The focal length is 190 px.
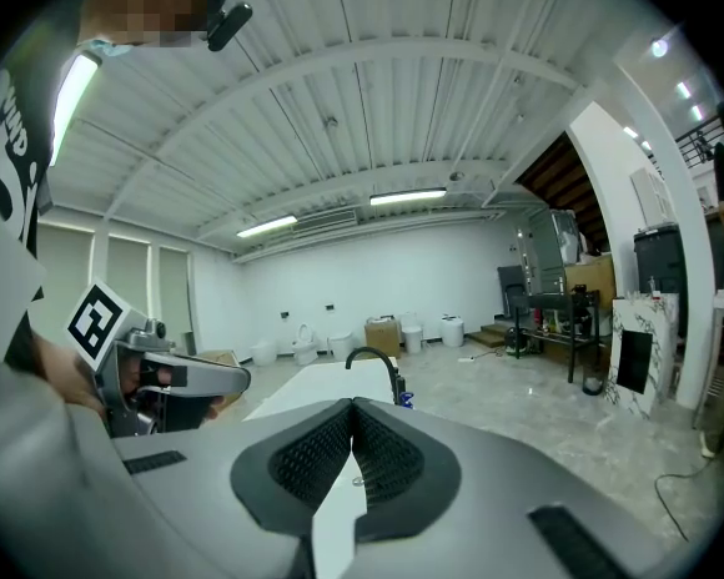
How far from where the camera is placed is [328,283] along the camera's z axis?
4011mm

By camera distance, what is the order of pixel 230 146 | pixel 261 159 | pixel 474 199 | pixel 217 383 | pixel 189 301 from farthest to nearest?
pixel 474 199 > pixel 189 301 > pixel 261 159 > pixel 230 146 > pixel 217 383

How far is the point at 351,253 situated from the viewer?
400.6 cm

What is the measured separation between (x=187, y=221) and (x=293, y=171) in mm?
2087

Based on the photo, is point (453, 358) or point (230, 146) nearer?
point (230, 146)

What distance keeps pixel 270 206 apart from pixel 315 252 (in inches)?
63.37

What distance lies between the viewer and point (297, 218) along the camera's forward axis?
319.0cm

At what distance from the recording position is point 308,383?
115.1cm

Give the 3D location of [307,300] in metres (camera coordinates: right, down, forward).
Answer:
(-1.196, 0.229, 4.034)

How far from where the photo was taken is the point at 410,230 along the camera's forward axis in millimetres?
3953

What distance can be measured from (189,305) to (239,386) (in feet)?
12.73

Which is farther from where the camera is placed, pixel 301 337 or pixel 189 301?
pixel 301 337

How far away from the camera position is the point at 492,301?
3.71 meters

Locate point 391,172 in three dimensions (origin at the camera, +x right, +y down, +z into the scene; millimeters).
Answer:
(416, -1646, 2424)

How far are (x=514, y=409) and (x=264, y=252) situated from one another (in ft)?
15.06

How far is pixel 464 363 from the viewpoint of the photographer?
236.7 centimetres

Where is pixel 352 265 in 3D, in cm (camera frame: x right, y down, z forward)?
(-19.8, -52.1, 399.2)

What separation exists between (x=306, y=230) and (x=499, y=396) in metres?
3.70

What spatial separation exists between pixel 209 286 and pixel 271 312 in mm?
1492

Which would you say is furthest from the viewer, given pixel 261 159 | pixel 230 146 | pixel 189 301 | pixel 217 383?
pixel 189 301

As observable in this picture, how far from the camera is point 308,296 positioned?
13.233ft

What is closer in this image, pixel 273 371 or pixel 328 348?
pixel 273 371

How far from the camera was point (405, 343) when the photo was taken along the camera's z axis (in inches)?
134.96
